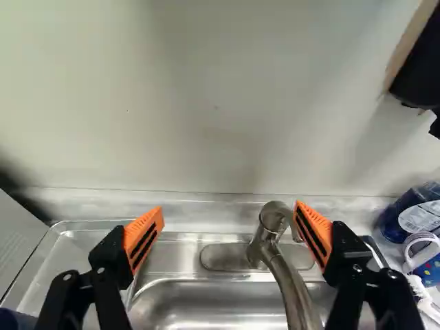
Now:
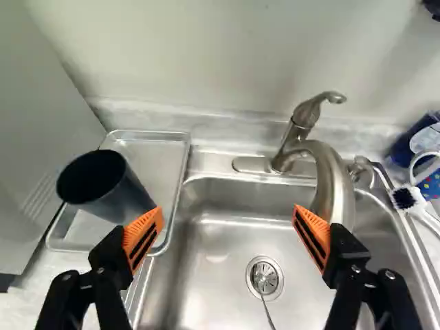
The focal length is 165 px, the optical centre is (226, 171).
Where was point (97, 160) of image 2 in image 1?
out of view
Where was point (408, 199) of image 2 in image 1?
[410, 293]
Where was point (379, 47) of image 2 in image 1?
[347, 133]
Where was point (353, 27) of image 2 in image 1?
[315, 119]
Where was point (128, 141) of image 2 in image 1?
[75, 232]
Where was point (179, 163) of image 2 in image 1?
hidden
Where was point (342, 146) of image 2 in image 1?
hidden
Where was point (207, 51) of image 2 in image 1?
[158, 145]
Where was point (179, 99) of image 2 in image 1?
[134, 185]
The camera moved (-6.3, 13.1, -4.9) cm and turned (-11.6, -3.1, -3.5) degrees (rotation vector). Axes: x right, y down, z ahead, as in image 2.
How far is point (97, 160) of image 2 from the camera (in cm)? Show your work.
Same point in image 1: out of view, so can't triangulate
Estimated depth ≈ 24.8 cm
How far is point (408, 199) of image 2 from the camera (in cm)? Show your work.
Same point in image 1: (410, 293)
Lens distortion: too large to triangulate
Estimated depth ≈ 37.3 cm
